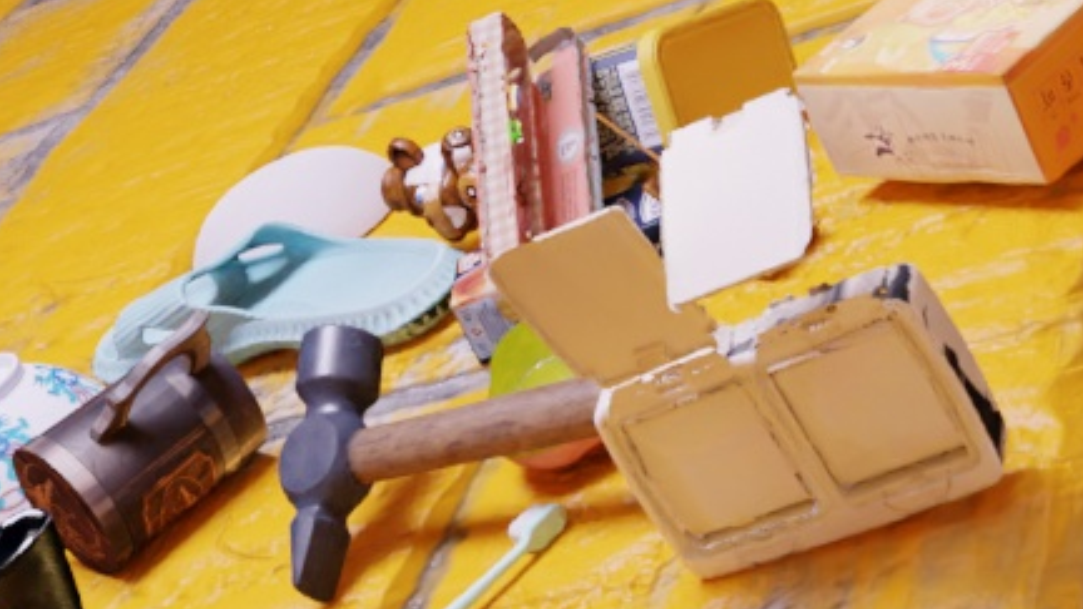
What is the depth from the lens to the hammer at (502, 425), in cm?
99.4
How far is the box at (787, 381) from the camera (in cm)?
87.1
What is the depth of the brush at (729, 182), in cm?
116.4
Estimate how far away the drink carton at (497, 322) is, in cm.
120.5
